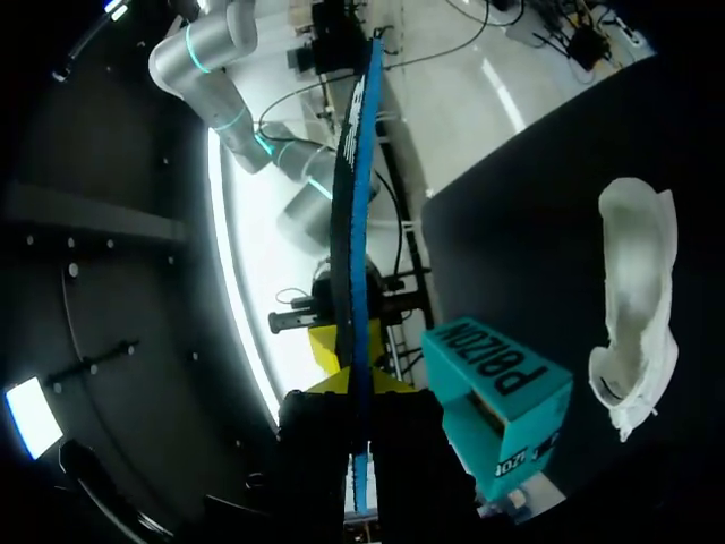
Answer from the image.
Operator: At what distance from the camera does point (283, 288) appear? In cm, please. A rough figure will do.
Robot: About 302 centimetres.
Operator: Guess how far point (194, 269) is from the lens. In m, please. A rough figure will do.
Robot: Point (194, 269) sits about 2.62 metres away.
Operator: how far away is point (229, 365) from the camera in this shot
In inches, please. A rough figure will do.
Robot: That's 111 inches.
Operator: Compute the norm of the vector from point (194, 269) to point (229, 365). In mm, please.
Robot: ~1415 millimetres
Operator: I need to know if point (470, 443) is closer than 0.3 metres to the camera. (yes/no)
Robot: no
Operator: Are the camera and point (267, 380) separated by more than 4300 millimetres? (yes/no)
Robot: no
